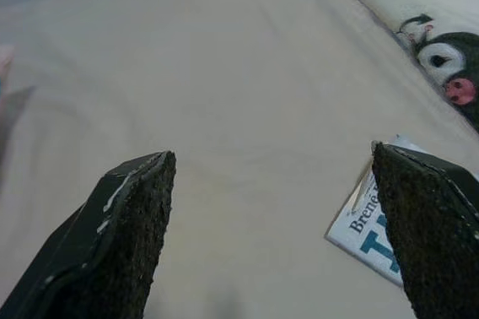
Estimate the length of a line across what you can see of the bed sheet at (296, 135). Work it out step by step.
True size ≈ 65.7 cm
Edges: (0, 135), (476, 135)
Size in the image = 476 − 0 = 476 px
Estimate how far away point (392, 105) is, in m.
0.484
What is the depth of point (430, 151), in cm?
43.2
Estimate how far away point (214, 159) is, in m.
0.448
